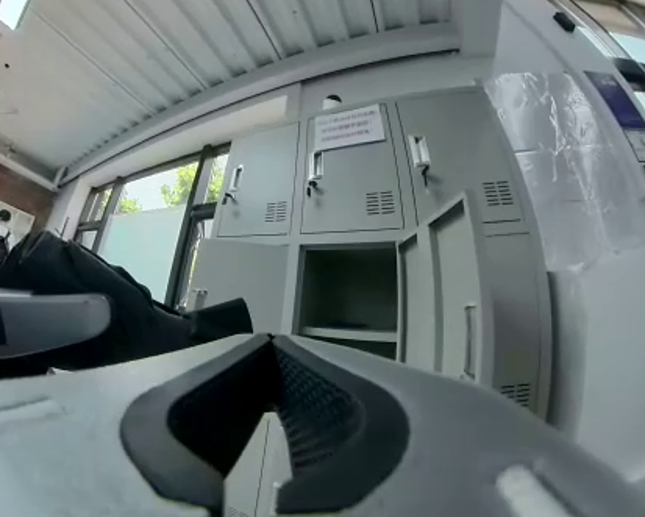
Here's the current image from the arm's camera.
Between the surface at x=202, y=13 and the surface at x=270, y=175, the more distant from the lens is the surface at x=202, y=13.
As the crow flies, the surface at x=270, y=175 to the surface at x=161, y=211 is 1784 millimeters.
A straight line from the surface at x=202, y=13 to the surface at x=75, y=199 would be 3258 millimeters long.
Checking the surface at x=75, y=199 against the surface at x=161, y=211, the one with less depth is the surface at x=161, y=211.
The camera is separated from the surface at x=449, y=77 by 1070 millimeters.
